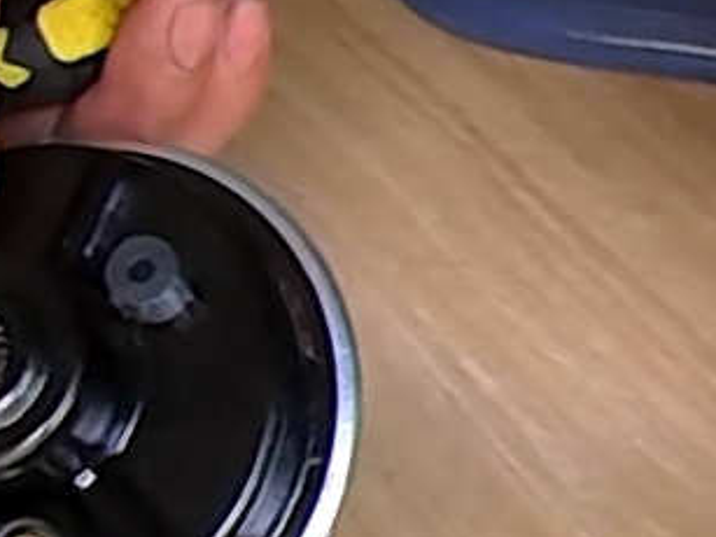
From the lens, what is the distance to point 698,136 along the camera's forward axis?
482 mm

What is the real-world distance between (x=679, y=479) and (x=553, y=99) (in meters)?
0.165

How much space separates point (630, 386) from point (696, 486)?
0.134 ft

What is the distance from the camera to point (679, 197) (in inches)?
18.29

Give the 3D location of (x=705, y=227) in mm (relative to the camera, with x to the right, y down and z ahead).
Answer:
(119, -14, 456)

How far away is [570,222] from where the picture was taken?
1.525ft

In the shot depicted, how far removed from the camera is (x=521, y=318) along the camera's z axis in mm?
445

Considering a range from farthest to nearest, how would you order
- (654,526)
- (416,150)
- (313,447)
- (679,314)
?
1. (416,150)
2. (679,314)
3. (654,526)
4. (313,447)

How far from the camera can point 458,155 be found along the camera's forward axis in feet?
1.592

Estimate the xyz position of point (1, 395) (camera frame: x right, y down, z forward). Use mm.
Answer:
(-46, 16, 172)

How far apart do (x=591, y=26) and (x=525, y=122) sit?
1.64 inches

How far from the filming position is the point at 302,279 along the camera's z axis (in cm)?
20.5

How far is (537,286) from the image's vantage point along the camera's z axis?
0.451m

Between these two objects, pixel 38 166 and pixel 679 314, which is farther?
pixel 679 314

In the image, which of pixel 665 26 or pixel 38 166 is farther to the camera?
pixel 665 26

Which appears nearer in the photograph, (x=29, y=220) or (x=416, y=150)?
(x=29, y=220)

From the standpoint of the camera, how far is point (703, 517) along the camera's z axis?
39.4cm

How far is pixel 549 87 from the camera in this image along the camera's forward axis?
507 mm

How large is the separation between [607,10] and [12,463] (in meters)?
0.356

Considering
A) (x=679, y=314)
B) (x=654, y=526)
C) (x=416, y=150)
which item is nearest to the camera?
(x=654, y=526)

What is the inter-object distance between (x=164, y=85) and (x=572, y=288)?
9.78 inches

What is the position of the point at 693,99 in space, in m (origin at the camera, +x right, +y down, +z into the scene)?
(0.124, -0.063, 0.493)

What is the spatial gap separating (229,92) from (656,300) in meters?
0.239
